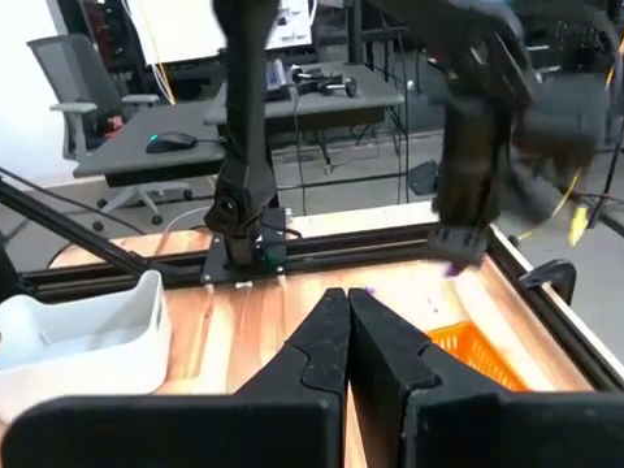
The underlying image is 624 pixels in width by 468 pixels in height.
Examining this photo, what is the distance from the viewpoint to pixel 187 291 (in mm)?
625

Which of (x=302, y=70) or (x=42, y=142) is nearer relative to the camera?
(x=302, y=70)

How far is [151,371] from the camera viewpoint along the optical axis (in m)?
0.458

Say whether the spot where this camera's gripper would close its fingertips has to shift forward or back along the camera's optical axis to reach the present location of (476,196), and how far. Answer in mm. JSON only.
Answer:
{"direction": "forward", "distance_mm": 309}

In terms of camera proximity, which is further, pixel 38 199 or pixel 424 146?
pixel 424 146

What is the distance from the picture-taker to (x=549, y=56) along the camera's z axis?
75.15 inches

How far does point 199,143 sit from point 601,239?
2.026 m

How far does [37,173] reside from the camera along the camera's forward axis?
3109 mm

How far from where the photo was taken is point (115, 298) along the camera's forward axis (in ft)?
1.769

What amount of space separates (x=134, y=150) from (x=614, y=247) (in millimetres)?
2153

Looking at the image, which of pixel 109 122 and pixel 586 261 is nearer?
pixel 586 261

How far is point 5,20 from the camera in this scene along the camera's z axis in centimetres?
275.7

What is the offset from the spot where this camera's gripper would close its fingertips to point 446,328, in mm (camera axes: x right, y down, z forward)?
(128, 78, 323)

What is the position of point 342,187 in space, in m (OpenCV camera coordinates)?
(0.209, -0.316, 2.887)

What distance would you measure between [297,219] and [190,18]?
99.09 inches

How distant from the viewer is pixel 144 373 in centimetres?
45.1

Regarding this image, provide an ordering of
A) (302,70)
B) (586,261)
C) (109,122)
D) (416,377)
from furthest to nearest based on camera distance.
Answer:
(109,122), (586,261), (302,70), (416,377)

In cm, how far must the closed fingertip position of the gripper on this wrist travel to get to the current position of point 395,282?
50.1

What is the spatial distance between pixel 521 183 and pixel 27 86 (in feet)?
11.488

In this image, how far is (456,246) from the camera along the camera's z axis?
401 millimetres

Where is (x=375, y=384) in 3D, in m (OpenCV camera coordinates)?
(0.011, 0.027, 0.075)

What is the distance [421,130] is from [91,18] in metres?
2.653

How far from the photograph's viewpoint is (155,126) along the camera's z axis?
1.232 metres

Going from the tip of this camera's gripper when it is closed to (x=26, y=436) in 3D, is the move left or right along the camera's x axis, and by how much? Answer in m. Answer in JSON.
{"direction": "left", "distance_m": 0.034}

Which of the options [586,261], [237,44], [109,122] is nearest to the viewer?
[237,44]

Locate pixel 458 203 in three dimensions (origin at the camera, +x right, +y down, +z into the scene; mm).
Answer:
(148, -31, 425)

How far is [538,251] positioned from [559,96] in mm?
1926
